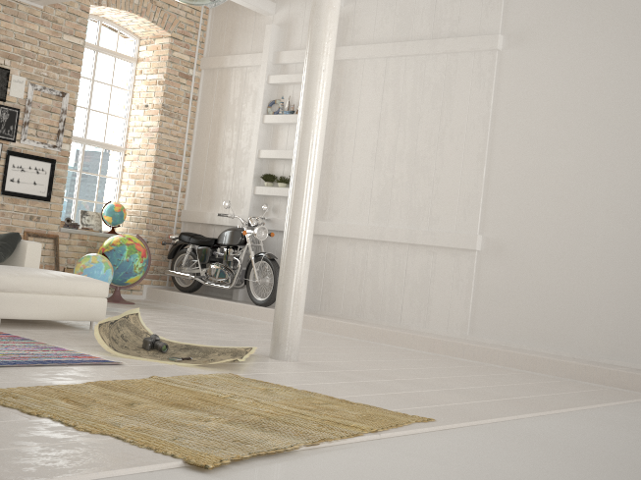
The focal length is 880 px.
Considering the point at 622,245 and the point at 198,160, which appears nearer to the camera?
the point at 622,245

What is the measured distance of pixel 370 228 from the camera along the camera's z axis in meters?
10.5

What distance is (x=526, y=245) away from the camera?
9475mm

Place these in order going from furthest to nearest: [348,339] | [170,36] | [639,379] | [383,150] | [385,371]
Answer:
[170,36]
[383,150]
[348,339]
[639,379]
[385,371]

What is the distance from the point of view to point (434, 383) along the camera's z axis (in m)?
6.88

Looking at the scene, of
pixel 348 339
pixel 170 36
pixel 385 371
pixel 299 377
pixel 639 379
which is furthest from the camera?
pixel 170 36

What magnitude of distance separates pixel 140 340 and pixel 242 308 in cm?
412

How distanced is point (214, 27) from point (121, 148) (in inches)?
87.5

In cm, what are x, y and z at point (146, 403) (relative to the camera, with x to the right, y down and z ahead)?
(-87, 82, 437)

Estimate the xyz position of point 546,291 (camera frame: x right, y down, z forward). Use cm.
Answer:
(232, 52, 931)

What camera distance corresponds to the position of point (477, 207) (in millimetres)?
9828

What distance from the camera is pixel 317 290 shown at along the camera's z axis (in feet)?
36.1

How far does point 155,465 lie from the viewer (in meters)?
3.23

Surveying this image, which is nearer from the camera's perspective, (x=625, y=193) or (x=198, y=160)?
(x=625, y=193)

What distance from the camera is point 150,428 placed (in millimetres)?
3812

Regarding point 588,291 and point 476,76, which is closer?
point 588,291

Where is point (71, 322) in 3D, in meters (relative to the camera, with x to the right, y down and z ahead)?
(-2.25, 0.75, 7.79)

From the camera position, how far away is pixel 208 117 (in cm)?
1243

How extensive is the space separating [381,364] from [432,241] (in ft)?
8.73

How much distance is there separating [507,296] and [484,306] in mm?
290

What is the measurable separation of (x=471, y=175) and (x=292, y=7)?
3.64 meters

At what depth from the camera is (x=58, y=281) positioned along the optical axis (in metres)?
7.06

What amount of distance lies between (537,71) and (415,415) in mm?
5540
